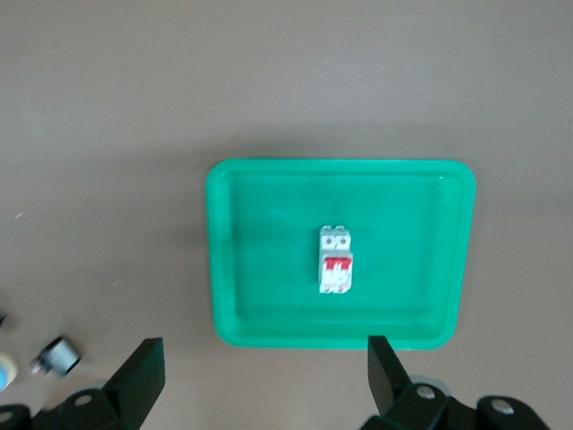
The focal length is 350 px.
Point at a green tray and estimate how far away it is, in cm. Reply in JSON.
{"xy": [405, 210], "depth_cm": 45.8}
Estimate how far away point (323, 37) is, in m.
0.406
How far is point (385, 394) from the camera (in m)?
0.121
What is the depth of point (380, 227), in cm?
46.6
